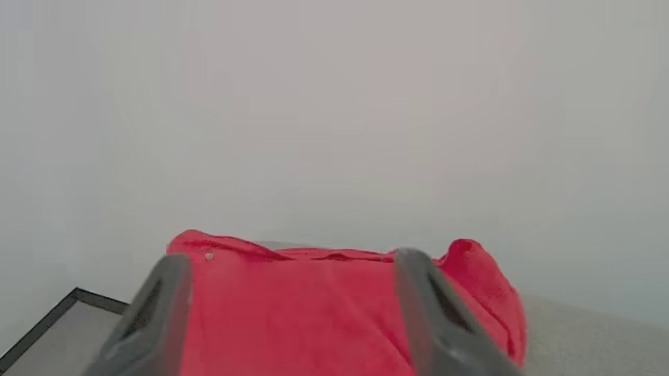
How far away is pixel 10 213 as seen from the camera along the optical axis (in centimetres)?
63.0

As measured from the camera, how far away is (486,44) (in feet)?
1.480

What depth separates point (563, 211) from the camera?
1.659 ft

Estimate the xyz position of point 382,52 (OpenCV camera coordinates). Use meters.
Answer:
(0.044, -0.125, 0.477)

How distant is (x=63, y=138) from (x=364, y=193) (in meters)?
0.390

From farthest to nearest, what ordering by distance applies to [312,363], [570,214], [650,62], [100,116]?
[100,116]
[570,214]
[650,62]
[312,363]

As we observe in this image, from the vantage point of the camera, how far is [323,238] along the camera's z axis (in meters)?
0.599

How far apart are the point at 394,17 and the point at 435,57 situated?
5.2 cm

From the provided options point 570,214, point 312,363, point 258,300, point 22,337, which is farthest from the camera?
point 22,337

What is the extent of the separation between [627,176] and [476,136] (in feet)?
0.449

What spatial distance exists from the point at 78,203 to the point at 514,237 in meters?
0.558

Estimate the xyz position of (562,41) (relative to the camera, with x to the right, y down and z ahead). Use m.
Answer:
(0.189, -0.122, 0.437)

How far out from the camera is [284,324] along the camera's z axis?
1.125 feet

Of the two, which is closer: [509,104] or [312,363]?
[312,363]

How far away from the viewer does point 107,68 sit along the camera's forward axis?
56.2 cm

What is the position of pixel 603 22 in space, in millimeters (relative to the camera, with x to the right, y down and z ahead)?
(216, -133, 423)

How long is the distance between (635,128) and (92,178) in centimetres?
60.9

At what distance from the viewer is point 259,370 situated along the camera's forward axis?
30.0 centimetres

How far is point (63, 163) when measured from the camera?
651 millimetres

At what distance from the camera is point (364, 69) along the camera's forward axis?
0.488 metres

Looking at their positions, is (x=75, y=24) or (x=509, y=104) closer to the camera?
(x=509, y=104)

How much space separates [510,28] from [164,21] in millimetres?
334

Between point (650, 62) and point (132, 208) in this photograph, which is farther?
point (132, 208)
